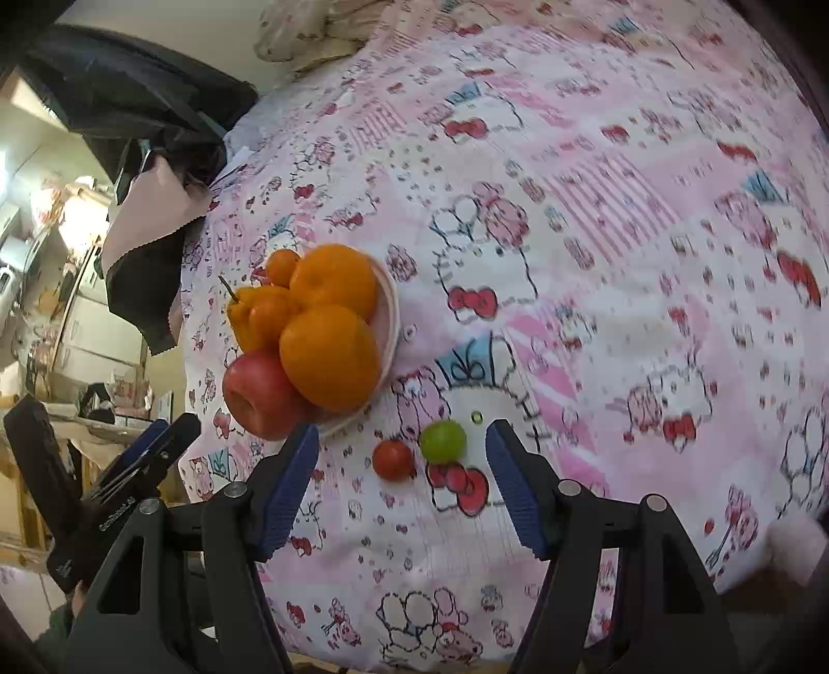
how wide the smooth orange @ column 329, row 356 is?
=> About 6.9 centimeters
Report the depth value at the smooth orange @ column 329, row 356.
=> About 21.4 centimeters
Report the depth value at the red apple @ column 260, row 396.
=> About 22.9 centimeters
